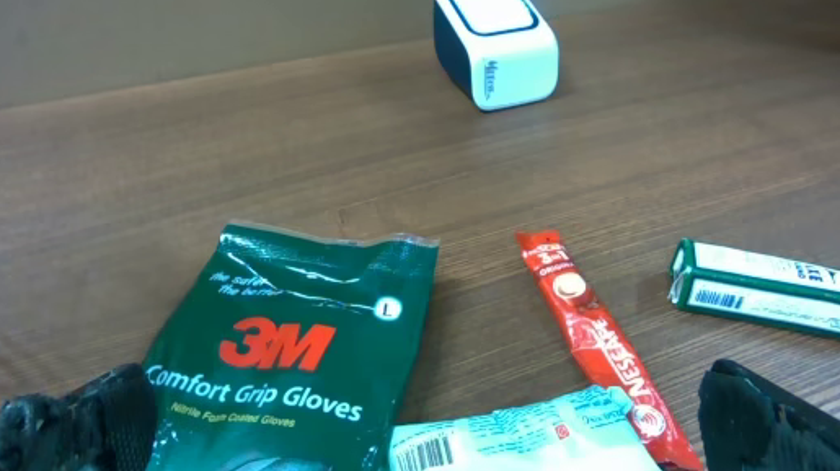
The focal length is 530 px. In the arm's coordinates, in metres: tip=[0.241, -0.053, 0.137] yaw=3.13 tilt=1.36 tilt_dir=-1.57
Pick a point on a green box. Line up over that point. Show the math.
Green box: pixel (734, 284)
Going straight down, the gripper lands: below the picture
Gap right in the picture ≈ 0.160 m
Gap up in the picture ≈ 0.143 m
Picture right, in the arm's axes = (cos(yaw), sin(yaw)) = (cos(3.13), sin(3.13)) = (-1.000, 0.012)
Picture up, in the arm's axes = (-sin(yaw), cos(yaw)) = (-0.012, -1.000)
Move = gap right · picture right + gap up · picture up = 0.160 · (-1.000, 0.012) + 0.143 · (-0.012, -1.000) = (-0.162, -0.141) m
Target = tip + move = (0.241, -0.053) + (-0.162, -0.141) = (0.079, -0.194) m
Distance to move = √((-0.162)² + (-0.141)²) = 0.215 m
Lined up already (within 0.02 m)? 0.215 ≥ 0.02, so no
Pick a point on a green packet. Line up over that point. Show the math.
Green packet: pixel (286, 347)
Going straight down, the gripper lands: below the picture
Gap right in the picture ≈ -0.074 m
Gap up in the picture ≈ 0.108 m
Picture right, in the arm's axes = (cos(yaw), sin(yaw)) = (cos(3.13), sin(3.13)) = (-1.000, 0.012)
Picture up, in the arm's axes = (-sin(yaw), cos(yaw)) = (-0.012, -1.000)
Move = gap right · picture right + gap up · picture up = -0.074 · (-1.000, 0.012) + 0.108 · (-0.012, -1.000) = (0.073, -0.109) m
Target = tip + move = (0.241, -0.053) + (0.073, -0.109) = (0.314, -0.162) m
Distance to move = √(0.073² + (-0.109)²) = 0.131 m
Lined up already (within 0.02 m)? 0.131 ≥ 0.02, so no
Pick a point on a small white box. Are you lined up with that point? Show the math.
Small white box: pixel (491, 33)
Going straight down, the gripper lands: below the picture
Gap right in the picture ≈ 0.049 m
Gap up in the picture ≈ 0.407 m
Picture right, in the arm's axes = (cos(yaw), sin(yaw)) = (cos(3.13), sin(3.13)) = (-1.000, 0.012)
Picture up, in the arm's axes = (-sin(yaw), cos(yaw)) = (-0.012, -1.000)
Move = gap right · picture right + gap up · picture up = 0.049 · (-1.000, 0.012) + 0.407 · (-0.012, -1.000) = (-0.054, -0.406) m
Target = tip + move = (0.241, -0.053) + (-0.054, -0.406) = (0.187, -0.459) m
Distance to move = √((-0.054)² + (-0.406)²) = 0.410 m
Lined up (within 0.02 m)? 0.410 ≥ 0.02, so no
